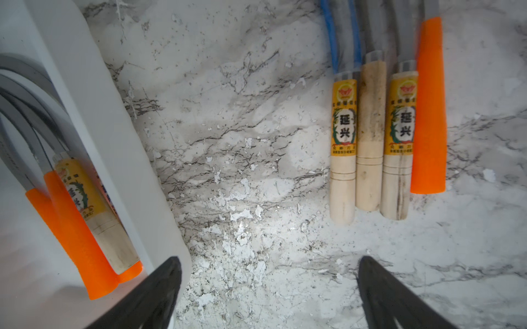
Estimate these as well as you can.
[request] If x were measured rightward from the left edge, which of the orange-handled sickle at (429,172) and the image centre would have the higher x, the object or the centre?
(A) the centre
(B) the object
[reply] (B)
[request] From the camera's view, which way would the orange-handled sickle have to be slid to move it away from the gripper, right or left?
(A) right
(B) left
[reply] (A)
